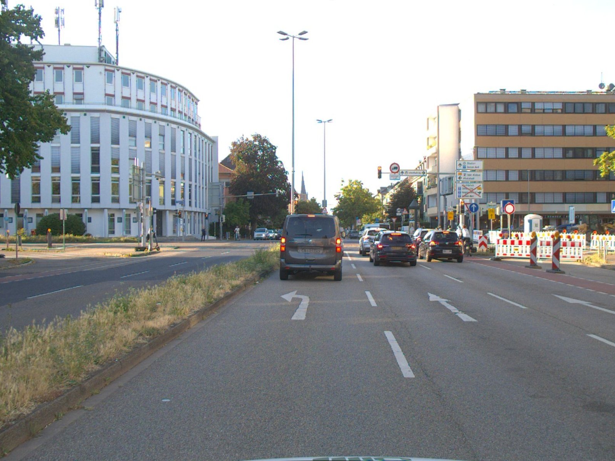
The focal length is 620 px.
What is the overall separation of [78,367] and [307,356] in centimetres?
267

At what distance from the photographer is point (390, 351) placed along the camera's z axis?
25.3 ft

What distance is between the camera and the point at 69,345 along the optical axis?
6454mm

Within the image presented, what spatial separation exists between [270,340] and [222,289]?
516 centimetres

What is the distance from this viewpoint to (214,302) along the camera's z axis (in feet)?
38.1

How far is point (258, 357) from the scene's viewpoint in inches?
292

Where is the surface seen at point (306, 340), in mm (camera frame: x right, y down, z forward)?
(-19, 1430, 8439)

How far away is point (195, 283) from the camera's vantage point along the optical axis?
13817 mm

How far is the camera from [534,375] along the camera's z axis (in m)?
6.59

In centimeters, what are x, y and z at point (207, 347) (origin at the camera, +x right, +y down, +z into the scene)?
(-127, 143, 800)

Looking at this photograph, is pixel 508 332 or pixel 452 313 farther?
pixel 452 313

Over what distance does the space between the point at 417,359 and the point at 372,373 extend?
35.4 inches

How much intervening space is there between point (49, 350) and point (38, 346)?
131mm

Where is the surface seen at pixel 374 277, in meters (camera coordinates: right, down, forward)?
(2.14, 1.42, 19.63)

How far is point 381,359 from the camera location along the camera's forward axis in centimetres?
731

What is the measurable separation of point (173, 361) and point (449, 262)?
22453 mm

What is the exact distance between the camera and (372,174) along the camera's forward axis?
1730 inches

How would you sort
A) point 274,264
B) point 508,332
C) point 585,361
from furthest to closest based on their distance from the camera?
1. point 274,264
2. point 508,332
3. point 585,361

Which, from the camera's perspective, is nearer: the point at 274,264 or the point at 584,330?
the point at 584,330

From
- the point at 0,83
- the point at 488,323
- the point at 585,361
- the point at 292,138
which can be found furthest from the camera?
the point at 292,138

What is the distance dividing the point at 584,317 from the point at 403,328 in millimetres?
3598

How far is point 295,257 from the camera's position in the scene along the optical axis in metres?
17.7
